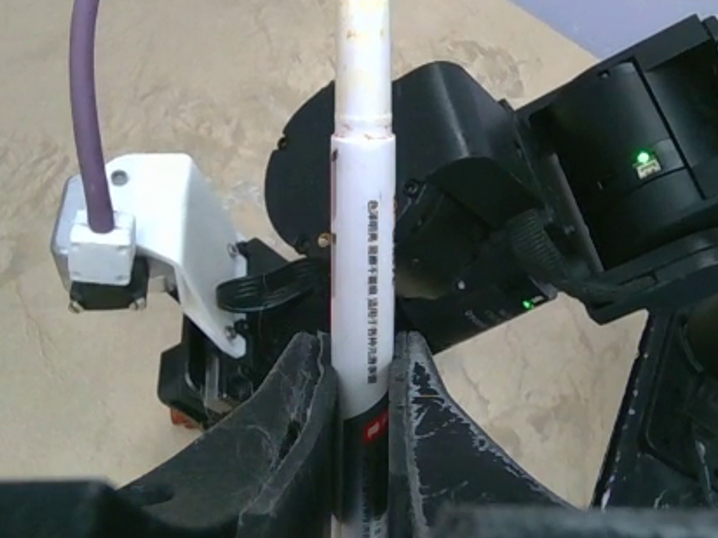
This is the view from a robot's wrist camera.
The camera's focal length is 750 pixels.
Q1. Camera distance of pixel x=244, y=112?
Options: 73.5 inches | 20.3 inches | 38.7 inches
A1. 20.3 inches

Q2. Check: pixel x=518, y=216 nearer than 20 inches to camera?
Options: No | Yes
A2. Yes

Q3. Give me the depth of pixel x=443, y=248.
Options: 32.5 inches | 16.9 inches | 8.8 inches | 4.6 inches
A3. 8.8 inches

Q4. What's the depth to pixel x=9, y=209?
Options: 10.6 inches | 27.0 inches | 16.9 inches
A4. 16.9 inches

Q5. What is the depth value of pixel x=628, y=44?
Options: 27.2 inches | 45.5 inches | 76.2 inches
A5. 27.2 inches

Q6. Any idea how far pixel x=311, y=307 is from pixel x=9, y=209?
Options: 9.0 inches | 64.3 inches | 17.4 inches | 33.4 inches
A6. 9.0 inches

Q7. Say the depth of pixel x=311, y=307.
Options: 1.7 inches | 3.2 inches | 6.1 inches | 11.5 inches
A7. 11.5 inches

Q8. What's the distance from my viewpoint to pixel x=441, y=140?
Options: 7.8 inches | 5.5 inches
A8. 7.8 inches

